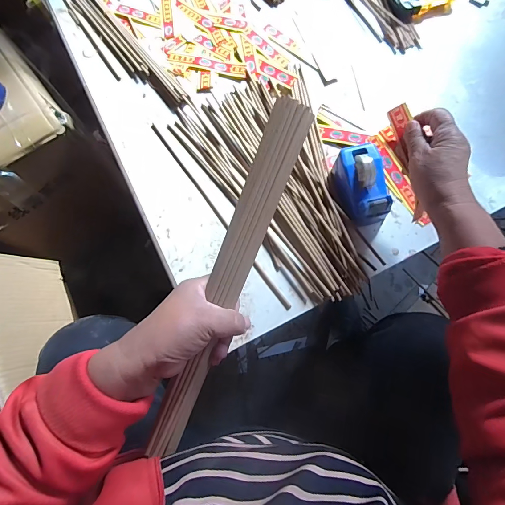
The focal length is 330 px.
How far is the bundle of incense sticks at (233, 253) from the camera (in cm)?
30.0
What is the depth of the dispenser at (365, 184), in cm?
45.7
